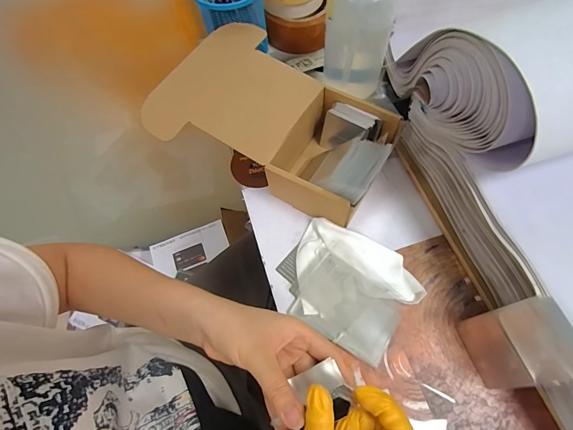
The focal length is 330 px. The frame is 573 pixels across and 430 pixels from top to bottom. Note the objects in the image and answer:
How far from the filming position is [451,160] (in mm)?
313

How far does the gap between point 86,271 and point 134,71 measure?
0.52 metres

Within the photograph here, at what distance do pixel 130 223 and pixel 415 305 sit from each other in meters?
0.92

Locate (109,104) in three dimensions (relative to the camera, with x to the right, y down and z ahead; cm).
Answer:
(-41.3, -25.7, 77.3)

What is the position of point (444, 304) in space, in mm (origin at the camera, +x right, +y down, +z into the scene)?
(155, 87, 325)

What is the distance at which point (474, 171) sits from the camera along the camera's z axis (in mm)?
292

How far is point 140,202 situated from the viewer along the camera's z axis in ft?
3.34

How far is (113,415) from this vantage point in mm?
278

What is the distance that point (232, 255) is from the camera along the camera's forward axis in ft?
2.19

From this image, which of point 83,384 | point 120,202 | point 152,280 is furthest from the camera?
point 120,202

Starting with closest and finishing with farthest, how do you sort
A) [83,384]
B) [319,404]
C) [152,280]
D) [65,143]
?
[319,404] < [83,384] < [152,280] < [65,143]

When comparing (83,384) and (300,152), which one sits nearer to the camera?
(83,384)

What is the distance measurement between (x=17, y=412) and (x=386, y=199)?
364 millimetres

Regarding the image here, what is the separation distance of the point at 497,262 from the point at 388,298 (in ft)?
0.33

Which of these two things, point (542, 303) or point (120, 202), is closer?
point (542, 303)

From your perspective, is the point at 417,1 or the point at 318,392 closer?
the point at 318,392

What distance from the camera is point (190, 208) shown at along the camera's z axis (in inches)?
40.76

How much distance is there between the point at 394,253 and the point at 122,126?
0.77 m

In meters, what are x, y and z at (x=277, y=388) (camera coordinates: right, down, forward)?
(-0.007, 0.127, 0.242)

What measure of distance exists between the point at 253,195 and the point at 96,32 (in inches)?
19.15

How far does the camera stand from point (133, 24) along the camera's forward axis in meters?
0.59

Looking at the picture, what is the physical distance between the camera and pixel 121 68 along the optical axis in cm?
69.3

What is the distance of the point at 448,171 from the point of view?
1.072 feet
